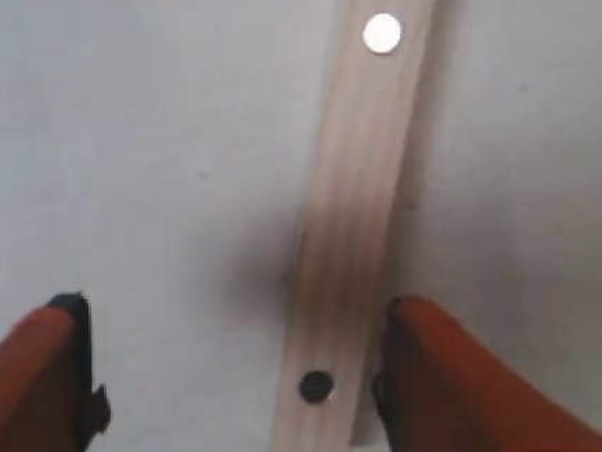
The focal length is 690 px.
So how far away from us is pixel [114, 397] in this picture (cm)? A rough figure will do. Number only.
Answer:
15
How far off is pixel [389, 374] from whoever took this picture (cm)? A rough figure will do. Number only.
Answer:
12
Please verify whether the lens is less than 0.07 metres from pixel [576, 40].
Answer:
nope
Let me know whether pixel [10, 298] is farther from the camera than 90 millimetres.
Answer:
yep
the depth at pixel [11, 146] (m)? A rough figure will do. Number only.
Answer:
0.14
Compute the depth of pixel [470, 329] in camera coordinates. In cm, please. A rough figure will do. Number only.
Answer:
15
